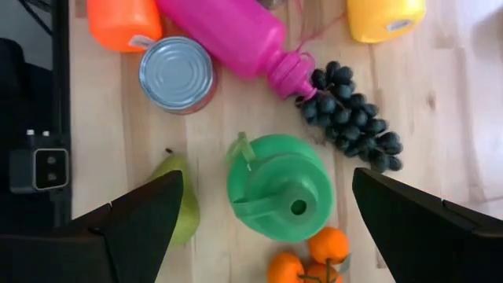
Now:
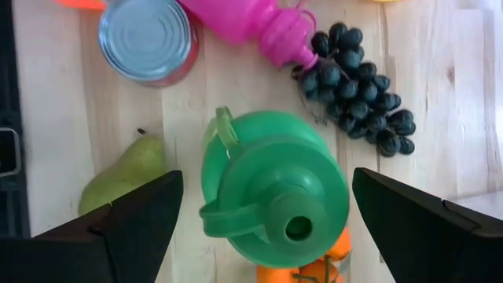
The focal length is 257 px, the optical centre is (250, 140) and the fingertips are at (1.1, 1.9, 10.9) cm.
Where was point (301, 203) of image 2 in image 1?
[300, 191]
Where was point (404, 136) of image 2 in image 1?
[392, 155]
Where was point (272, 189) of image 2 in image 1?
[281, 188]
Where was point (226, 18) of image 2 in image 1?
[241, 60]
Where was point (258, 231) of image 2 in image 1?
[272, 214]
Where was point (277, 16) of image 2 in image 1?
[283, 58]
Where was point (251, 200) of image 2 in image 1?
[266, 195]
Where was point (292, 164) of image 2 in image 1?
[295, 172]
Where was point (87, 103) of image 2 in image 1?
[125, 127]
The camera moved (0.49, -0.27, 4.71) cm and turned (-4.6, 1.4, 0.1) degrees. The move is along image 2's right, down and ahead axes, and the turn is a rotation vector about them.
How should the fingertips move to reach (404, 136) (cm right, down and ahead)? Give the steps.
Match in image 1: (392, 155)
Lens distortion: small
Without the rotation = (392, 155) rotated by (4.6, -1.4, -0.1) degrees = (384, 134)
Parallax in x = 384 − 404 = -20 px
Pixels from centre = 384 − 250 = 134 px
Depth = (focal length × move right − pixels from centre × move ahead) / parallax = (257 × 0.49 − 134 × 4.71) / (-20) = (125.93 − 631.14) / (-20) = -505.21 / (-20) = 25.3 cm
Right of the camera = (x − centre x) × depth / focal length = (404 − 250) × 25.3 / 257 = 15.2 cm
Down from the camera = (y − centre y) × depth / focal length = (136 − 140) × 25.3 / 257 = -0.4 cm
From the fingertips = (right, down, depth) − fingertips = (15.2, -0.4, 25.3) − (1.1, 1.9, 10.9) = (14.1, -2.3, 14.4) cm
Between the fingers? no
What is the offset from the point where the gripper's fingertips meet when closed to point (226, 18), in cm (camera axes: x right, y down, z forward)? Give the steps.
Match in image 1: (241, 60)
Lens distortion: small
Without the rotation = (241, 60) rotated by (4.6, -1.4, -0.1) degrees = (234, 37)
Parallax in y = 37 − 18 = 19 px
Pixels from centre = 37 − 140 = -103 px
Depth = (focal length × move down − pixels from centre × move ahead) / parallax = (257 × (-0.27) − (-103) × 4.71) / 19 = (-69.39 − (-485.13)) / 19 = 415.74 / 19 = 21.9 cm
Right of the camera = (x − centre x) × depth / focal length = (226 − 250) × 21.9 / 257 = -2.0 cm
Down from the camera = (y − centre y) × depth / focal length = (18 − 140) × 21.9 / 257 = -10.4 cm
From the fingertips = (right, down, depth) − fingertips = (-2.0, -10.4, 21.9) − (1.1, 1.9, 10.9) = (-3.1, -12.3, 11.0) cm
Between the fingers? no
